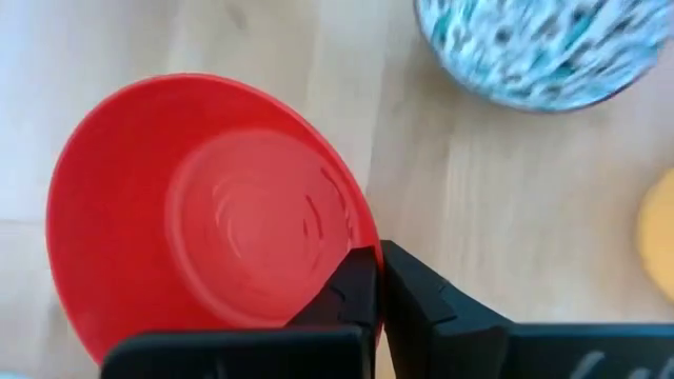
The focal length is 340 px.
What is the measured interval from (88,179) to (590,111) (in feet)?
0.861

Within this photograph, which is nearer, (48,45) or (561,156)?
(561,156)

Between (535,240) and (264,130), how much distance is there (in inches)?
6.93

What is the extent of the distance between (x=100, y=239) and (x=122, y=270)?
0.014 m

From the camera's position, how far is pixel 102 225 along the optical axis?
122mm

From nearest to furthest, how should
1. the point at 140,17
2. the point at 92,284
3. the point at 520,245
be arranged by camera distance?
the point at 92,284 → the point at 520,245 → the point at 140,17

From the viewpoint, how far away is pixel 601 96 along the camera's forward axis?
0.154m

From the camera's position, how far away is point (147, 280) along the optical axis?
12.9 cm

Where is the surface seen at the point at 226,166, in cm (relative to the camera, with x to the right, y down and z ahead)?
(-4.2, -1.0, 12.8)

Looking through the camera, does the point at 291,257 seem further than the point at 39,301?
No

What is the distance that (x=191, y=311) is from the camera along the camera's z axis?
0.433 ft

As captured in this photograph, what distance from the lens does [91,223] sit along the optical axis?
0.393ft

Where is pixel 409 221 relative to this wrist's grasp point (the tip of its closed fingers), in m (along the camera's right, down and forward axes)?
(0.033, -0.002, 0.101)

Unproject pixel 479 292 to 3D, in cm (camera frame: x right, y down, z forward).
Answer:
(8.5, 6.0, 20.6)

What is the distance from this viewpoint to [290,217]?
0.422 ft

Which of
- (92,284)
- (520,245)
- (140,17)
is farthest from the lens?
(140,17)

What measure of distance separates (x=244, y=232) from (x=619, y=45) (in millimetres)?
186

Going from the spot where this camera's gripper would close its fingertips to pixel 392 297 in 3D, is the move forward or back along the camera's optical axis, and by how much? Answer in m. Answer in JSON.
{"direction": "back", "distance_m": 0.026}

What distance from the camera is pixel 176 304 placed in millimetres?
131

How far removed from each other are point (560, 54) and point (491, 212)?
9.3 centimetres

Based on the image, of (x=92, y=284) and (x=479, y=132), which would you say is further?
(x=479, y=132)

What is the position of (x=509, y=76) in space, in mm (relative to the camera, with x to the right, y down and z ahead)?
(78, -54, 156)

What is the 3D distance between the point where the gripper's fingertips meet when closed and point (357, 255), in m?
0.016

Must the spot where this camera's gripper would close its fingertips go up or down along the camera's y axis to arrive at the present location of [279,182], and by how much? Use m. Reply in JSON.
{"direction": "up", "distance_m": 0.023}

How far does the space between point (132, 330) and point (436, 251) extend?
0.160m

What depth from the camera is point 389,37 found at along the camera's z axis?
0.714 feet

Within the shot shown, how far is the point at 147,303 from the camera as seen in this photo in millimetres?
126
